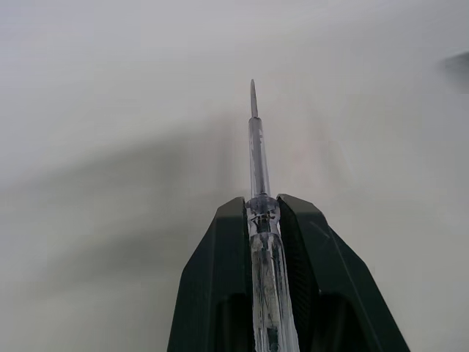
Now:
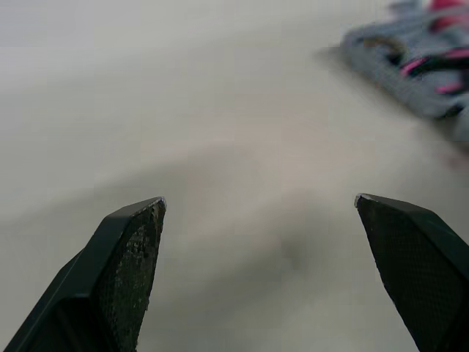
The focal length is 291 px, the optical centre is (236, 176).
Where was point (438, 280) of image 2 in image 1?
on the gripper
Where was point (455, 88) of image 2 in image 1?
out of view
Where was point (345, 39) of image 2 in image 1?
out of view
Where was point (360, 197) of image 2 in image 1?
on the gripper
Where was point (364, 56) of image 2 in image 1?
out of view
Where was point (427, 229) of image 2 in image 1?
on the gripper
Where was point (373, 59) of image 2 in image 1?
out of view
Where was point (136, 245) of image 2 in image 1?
on the gripper
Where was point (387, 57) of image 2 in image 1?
out of view
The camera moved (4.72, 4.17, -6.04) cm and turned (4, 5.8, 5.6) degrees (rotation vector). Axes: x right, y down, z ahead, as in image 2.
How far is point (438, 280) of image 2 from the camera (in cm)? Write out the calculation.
Match in image 1: it moves with the camera, so can't triangulate
Estimated depth ≈ 6.3 cm
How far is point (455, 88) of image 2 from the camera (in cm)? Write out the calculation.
Match in image 1: out of view, so can't triangulate
Estimated depth ≈ 23.2 cm
